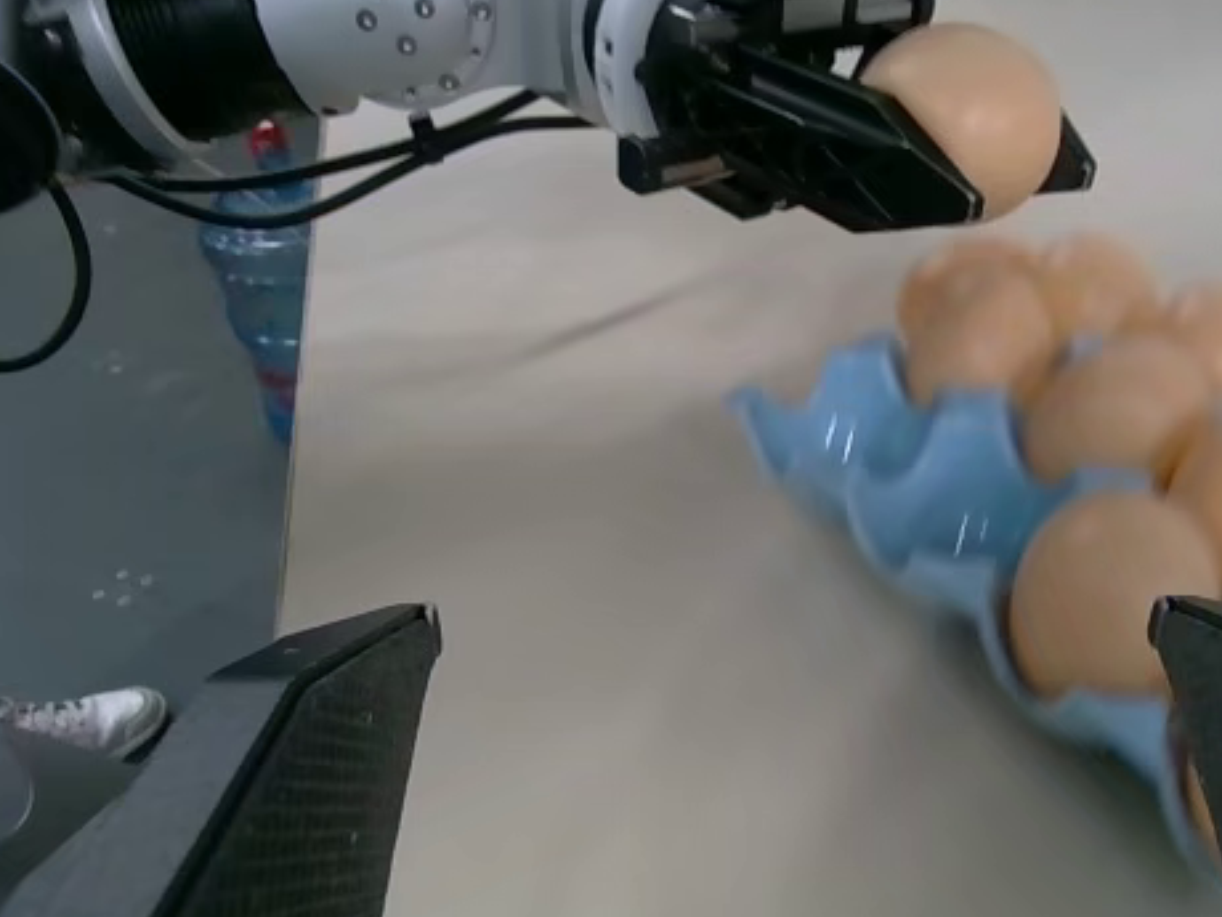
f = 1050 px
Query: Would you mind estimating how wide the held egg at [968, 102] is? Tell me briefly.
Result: The physical width of the held egg at [968, 102] comes out to 4.4 centimetres.
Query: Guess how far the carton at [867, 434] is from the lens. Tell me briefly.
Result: The carton at [867, 434] lies at roughly 28.4 centimetres from the camera.
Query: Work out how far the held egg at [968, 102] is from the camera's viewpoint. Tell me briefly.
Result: The held egg at [968, 102] lies at roughly 22.3 centimetres from the camera.
